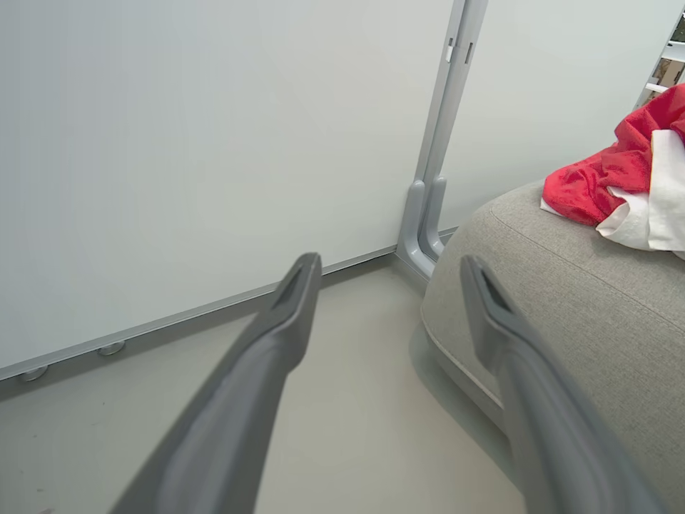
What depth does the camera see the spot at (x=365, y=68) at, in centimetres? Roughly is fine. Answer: 51
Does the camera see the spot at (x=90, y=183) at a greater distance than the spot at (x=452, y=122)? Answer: no
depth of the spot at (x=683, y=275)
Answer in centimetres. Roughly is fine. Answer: 32
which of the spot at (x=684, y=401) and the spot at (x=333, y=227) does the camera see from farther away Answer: spot at (x=333, y=227)
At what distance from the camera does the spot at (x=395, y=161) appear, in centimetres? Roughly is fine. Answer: 66
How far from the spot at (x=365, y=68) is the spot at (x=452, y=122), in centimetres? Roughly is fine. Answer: 25
